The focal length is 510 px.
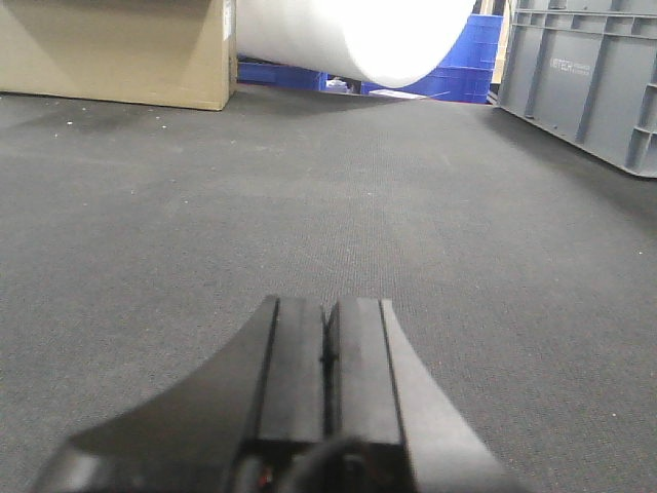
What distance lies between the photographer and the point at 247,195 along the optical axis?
23.08 inches

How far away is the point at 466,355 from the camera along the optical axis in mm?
342

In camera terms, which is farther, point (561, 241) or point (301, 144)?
point (301, 144)

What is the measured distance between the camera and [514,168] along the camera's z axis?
77.4cm

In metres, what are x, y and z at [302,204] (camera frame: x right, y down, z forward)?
(-0.016, -0.022, 0.574)

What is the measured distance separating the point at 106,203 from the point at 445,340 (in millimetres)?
373

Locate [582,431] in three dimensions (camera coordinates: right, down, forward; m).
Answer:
(0.149, 0.116, 0.287)

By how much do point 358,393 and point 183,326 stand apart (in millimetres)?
289

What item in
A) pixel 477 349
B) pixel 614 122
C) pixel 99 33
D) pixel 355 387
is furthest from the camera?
pixel 99 33

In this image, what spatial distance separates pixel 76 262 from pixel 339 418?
398mm

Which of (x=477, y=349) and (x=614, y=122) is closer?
(x=477, y=349)

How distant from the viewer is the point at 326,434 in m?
0.074

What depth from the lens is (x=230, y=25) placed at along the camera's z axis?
40.94 inches

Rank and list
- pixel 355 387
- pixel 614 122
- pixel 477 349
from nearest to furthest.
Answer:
pixel 355 387 → pixel 477 349 → pixel 614 122

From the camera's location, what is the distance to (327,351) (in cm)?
9.2

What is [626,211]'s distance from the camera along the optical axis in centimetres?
63.7

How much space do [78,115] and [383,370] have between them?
0.927 metres

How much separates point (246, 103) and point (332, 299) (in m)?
0.782

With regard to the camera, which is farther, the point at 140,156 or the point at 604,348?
the point at 140,156

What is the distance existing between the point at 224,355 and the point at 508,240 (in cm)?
48.8

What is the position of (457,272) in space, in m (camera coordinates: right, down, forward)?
(0.125, 0.043, 0.453)

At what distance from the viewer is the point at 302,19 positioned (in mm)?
1045

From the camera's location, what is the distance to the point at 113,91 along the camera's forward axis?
988mm
